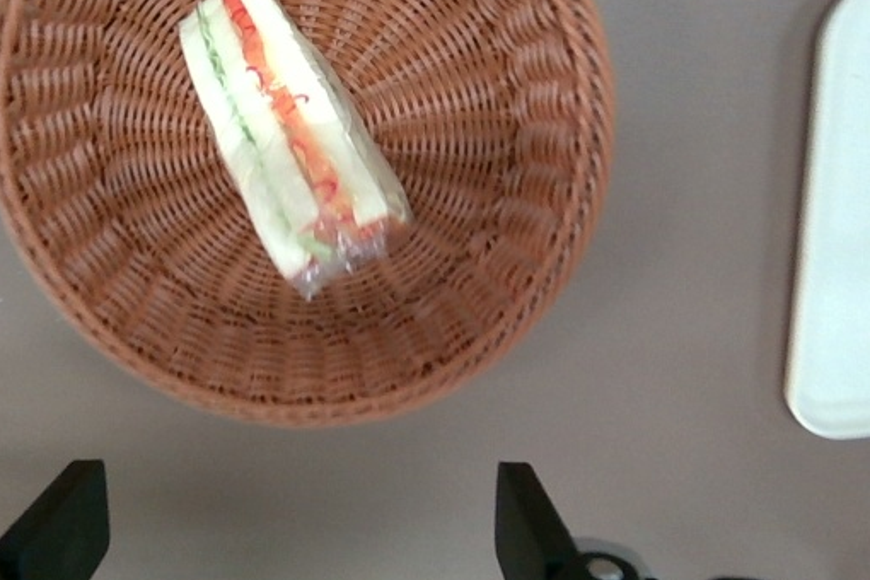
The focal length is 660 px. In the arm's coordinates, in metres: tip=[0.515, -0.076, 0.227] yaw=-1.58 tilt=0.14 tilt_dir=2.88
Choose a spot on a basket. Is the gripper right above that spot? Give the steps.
Basket: at (81, 270)
Where the gripper would land: (345, 237)
Gap right in the picture ≈ -0.136 m
Gap up in the picture ≈ -0.006 m
Picture right, in the arm's axes = (cos(yaw), sin(yaw)) = (cos(-1.58), sin(-1.58)) = (-0.009, -1.000)
Picture up, in the arm's axes = (-sin(yaw), cos(yaw)) = (1.000, -0.009)
Move = gap right × picture right + gap up × picture up = -0.136 × (-0.009, -1.000) + (-0.006) × (1.000, -0.009) = (-0.005, 0.136) m
Target = tip + move = (0.515, -0.076) + (-0.005, 0.136) = (0.510, 0.060) m
Length of the move = √((-0.005)² + 0.136²) = 0.136 m
Lined up (within 0.02 m)? 0.136 ≥ 0.02, so no
